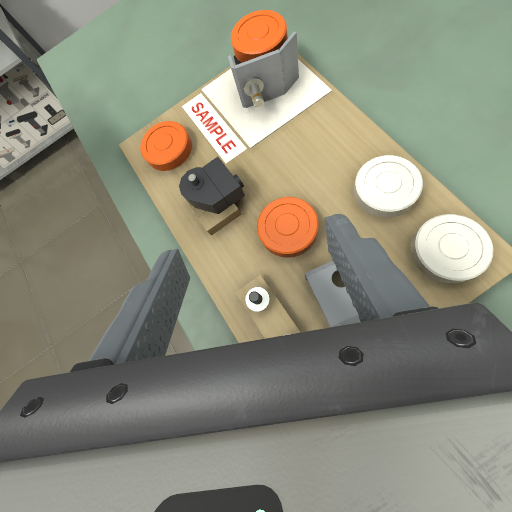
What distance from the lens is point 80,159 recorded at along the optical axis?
1443 millimetres

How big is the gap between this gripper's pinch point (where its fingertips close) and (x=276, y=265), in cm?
13.7

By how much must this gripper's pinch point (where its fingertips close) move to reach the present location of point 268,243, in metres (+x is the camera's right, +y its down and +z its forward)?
(0.013, -0.008, 0.125)

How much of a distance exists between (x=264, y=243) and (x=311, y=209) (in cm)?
5.6

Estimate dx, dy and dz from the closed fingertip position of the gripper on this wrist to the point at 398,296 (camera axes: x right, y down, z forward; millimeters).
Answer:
(43, 16, -68)

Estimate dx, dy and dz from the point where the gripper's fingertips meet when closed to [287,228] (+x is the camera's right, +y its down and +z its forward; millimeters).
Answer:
(32, -23, 126)

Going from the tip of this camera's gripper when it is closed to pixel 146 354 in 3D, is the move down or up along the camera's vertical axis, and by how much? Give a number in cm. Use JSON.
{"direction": "down", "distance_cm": 3.8}

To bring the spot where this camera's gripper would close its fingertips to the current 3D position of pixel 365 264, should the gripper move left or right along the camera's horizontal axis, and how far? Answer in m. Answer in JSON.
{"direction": "right", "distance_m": 0.040}

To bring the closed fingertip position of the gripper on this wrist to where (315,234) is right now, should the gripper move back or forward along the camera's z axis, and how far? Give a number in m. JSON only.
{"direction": "forward", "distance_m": 0.120}

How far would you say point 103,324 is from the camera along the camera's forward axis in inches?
46.19

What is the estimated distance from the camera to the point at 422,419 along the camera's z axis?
0.044 m

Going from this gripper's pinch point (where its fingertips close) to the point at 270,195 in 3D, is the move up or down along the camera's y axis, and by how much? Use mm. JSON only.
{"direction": "up", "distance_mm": 62}

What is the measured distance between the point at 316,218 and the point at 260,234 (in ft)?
0.184

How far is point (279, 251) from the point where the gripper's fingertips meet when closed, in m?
0.123

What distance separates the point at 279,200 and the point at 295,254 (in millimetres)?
57

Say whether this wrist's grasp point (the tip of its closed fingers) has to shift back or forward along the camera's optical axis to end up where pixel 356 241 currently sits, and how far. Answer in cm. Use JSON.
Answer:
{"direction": "back", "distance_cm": 3.7}

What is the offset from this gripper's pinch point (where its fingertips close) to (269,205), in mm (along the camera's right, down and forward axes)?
(15, -47, 136)

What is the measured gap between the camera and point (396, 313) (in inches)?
3.09

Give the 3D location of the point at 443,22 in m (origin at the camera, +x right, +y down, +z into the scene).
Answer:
(0.221, -0.275, 0.338)

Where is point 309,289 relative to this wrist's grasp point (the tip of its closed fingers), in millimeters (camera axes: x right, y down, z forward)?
(52, 36, 122)
